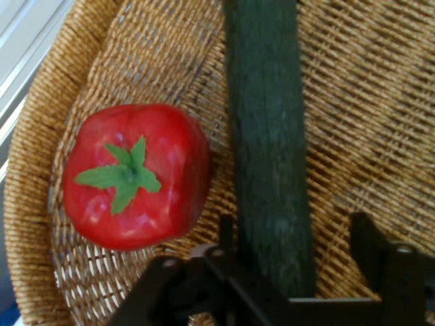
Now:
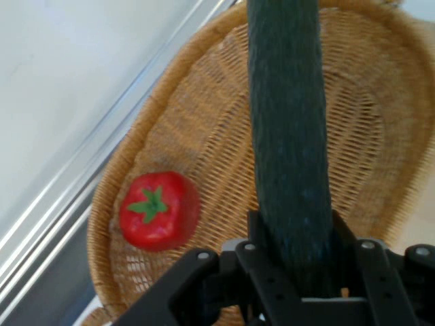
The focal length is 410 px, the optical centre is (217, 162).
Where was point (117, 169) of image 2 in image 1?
[53, 94]
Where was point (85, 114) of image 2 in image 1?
out of view
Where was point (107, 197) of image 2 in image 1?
[37, 151]
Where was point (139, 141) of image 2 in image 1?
[93, 37]
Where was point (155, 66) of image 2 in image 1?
out of view
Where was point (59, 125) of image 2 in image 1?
out of view
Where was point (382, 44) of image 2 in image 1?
out of view
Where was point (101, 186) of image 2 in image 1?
[23, 130]
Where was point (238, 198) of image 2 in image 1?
hidden
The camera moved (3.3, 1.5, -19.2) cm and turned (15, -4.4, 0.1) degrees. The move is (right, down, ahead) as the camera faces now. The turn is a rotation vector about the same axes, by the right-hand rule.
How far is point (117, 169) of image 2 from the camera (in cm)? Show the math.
Match in image 1: (53, 94)
Lens distortion: small
Corrected for the turn = (53, 94) rotated by (-15, 4.4, -0.1) degrees = (90, 203)
Disparity in y = 203 - 169 = 34 px
Pixels from centre = 203 - 162 = 41 px
Depth = (focal length × move down - pixels from centre × move ahead) / disparity = (410 × 1.5 - 41 × (-19.2)) / 34 = (615 - (-787.2)) / 34 = 1402.2 / 34 = 41.2 cm
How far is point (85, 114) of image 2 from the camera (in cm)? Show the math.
Match in image 1: out of view, so can't triangulate
Depth by eye ≈ 56.3 cm
